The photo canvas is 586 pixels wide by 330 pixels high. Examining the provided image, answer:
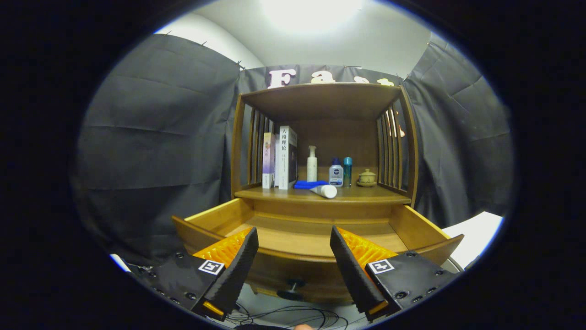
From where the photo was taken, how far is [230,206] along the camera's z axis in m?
0.388

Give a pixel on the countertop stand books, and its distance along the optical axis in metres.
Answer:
(284, 157), 0.543 metres

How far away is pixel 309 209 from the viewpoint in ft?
1.543

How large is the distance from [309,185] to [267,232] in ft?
0.835

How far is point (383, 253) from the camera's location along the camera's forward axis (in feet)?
0.270

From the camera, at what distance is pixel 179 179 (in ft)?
2.343

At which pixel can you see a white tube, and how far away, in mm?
(323,190), 396 mm

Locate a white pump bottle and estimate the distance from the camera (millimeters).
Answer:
(311,164), 620 millimeters

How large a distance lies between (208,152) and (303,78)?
1302 millimetres

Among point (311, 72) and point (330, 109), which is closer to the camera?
point (330, 109)

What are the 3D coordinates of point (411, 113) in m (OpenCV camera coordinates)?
(0.329, -0.190, 0.306)

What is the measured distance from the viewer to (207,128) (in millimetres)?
914

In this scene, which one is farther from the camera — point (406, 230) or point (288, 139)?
point (288, 139)

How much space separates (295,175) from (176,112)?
2.970ft

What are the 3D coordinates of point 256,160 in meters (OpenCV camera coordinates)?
(-0.161, -0.050, 0.576)

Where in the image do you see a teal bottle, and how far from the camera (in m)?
(347, 171), 0.592 m

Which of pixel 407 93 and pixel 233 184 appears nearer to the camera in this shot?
pixel 233 184

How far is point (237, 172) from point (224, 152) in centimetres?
63.2

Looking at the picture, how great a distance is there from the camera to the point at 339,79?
128.4 centimetres

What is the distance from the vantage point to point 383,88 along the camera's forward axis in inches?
13.56

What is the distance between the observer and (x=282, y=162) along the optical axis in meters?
0.544

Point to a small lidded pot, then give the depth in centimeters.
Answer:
(366,177), 57.3 centimeters
